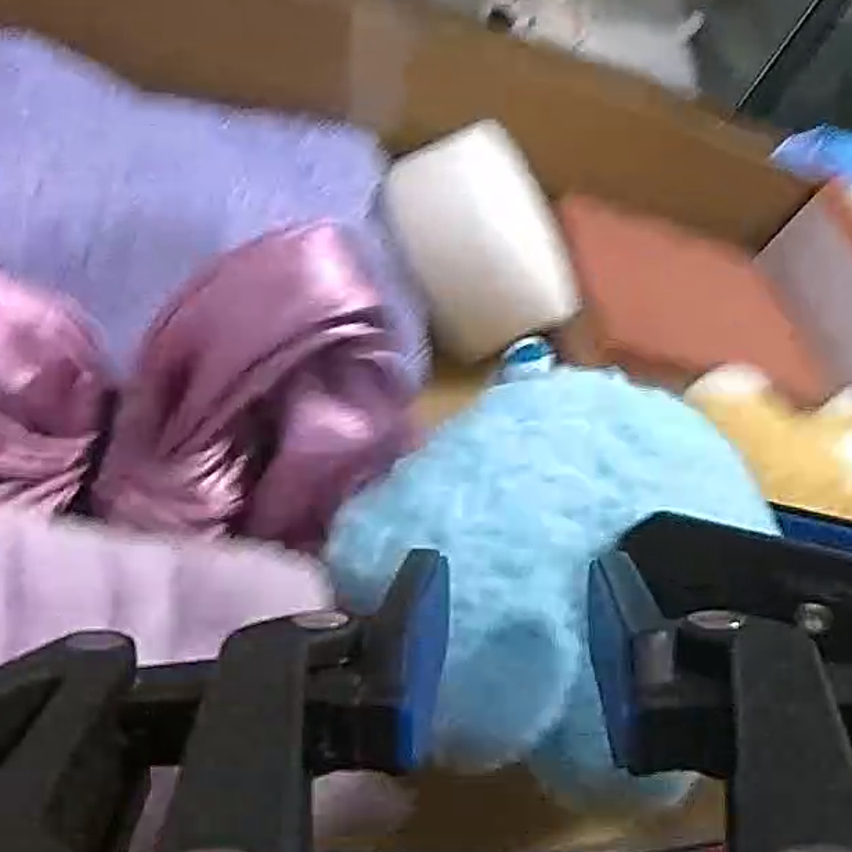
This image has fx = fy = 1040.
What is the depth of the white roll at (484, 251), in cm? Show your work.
Real size ~ 5.7 cm
Edges: (438, 141), (519, 335)
Size in the image = sqrt((519 - 438)**2 + (335 - 141)**2) = 210 px
Distance = focal length * real size / size in the image = 1040 * 5.7 / 210 = 28.2 cm
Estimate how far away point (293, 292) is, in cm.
17.4
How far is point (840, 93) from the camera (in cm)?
246.9
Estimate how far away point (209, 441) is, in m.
0.176
